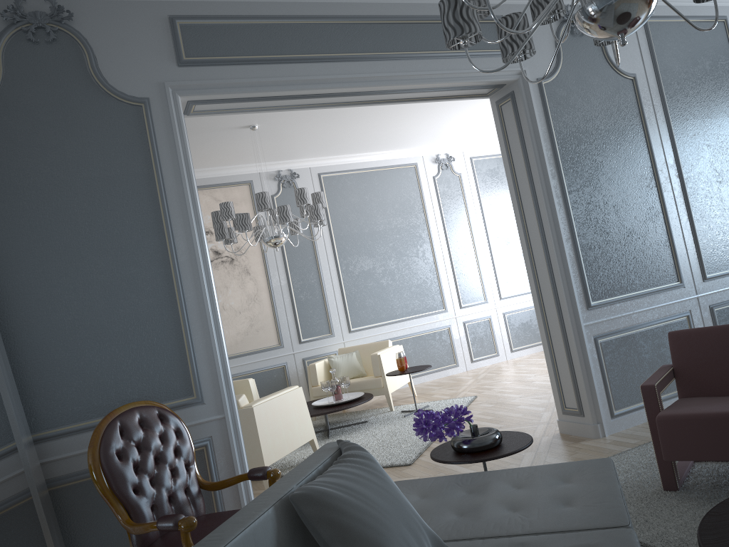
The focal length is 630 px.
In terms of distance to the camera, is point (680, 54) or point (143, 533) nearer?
point (143, 533)

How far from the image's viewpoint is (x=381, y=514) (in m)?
1.42

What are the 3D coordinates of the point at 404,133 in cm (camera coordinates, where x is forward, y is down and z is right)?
(681, -139, 43)

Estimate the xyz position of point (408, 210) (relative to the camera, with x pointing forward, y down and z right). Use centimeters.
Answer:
(755, -62, 52)

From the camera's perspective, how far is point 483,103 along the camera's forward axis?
20.5 ft

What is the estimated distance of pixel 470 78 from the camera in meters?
3.69

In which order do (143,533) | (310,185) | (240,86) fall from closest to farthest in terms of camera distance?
(143,533) < (240,86) < (310,185)

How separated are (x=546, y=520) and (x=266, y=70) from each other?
2.45 m

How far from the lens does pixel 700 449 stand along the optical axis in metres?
2.48

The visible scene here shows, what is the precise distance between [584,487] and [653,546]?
0.56 m

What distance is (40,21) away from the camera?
111 inches

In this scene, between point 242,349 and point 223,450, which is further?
point 242,349

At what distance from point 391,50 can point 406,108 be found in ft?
8.00

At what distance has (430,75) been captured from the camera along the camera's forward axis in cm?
358

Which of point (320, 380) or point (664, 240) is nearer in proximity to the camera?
point (664, 240)

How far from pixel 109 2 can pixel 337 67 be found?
1142mm

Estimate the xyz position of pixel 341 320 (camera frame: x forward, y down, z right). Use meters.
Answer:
(7.04, 0.64, -0.26)

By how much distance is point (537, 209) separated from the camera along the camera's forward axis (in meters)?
3.84

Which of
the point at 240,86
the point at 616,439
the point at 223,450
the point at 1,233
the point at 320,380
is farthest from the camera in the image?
the point at 320,380

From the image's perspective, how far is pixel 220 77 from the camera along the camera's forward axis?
122 inches

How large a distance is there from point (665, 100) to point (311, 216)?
277 centimetres

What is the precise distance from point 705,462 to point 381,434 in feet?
8.19

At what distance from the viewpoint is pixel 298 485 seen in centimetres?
143
